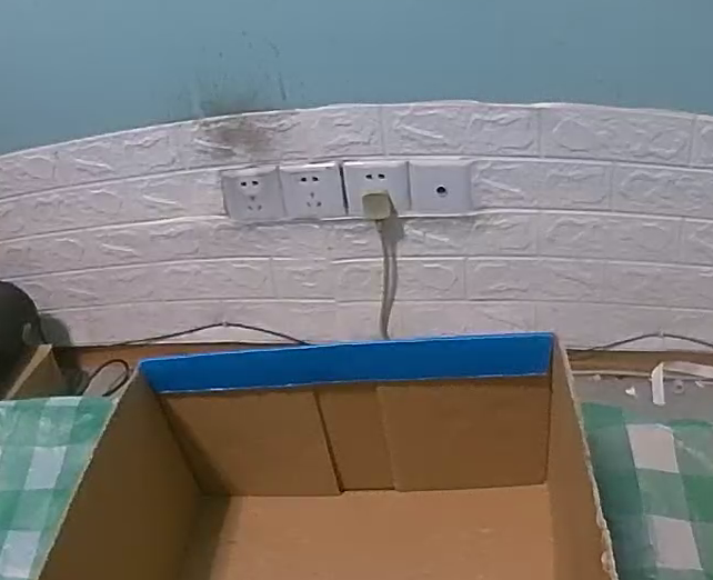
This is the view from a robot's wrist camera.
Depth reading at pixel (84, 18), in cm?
82.6 centimetres
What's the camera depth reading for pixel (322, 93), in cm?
85.8 centimetres
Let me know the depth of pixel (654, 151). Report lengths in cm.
81.7 centimetres
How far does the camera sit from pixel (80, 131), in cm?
92.7 centimetres
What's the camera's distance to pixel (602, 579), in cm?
21.5 centimetres
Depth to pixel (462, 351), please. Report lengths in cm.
33.7 centimetres
